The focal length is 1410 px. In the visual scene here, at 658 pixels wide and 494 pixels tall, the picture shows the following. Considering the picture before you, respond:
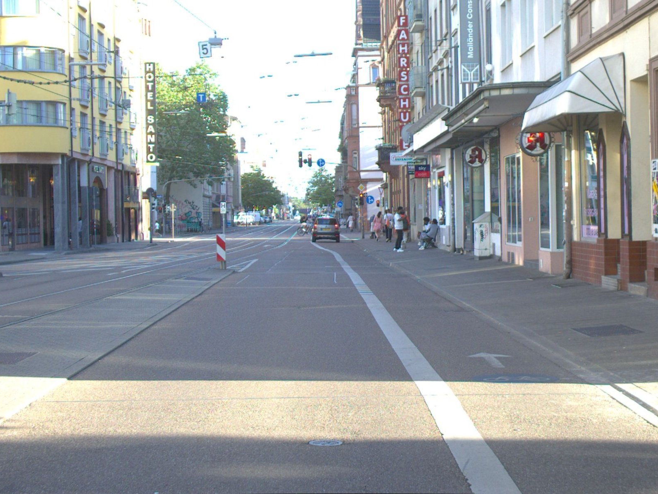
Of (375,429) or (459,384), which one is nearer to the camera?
(375,429)

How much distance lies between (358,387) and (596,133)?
15.3m

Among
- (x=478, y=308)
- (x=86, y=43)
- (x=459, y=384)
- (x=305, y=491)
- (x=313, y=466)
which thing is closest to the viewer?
(x=305, y=491)

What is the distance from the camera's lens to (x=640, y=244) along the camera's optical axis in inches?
852

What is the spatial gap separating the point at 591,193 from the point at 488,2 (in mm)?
15115

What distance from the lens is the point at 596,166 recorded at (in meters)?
26.1

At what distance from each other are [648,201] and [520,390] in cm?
1054

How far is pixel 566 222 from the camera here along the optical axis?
2912cm

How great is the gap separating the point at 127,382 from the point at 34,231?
65.4 m

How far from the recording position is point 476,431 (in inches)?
382

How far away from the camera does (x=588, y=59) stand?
1010 inches

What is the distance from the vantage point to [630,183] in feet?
76.8

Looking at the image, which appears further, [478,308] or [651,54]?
[478,308]

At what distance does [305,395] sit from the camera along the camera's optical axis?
1158 cm

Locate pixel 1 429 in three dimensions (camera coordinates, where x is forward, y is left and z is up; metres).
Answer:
(9.84, 2.27, -1.26)

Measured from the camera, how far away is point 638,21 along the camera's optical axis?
21250 mm

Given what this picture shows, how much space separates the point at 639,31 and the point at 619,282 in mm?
4185

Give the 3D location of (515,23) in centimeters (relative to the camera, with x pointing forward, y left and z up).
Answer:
(3628, -481, 572)

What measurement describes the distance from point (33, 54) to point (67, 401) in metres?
62.1

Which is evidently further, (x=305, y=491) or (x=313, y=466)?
(x=313, y=466)

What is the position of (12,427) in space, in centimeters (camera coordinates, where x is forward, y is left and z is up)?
(989, 221, -126)

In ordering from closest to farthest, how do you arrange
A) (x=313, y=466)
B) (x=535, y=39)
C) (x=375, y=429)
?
1. (x=313, y=466)
2. (x=375, y=429)
3. (x=535, y=39)

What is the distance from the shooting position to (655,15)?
2008cm
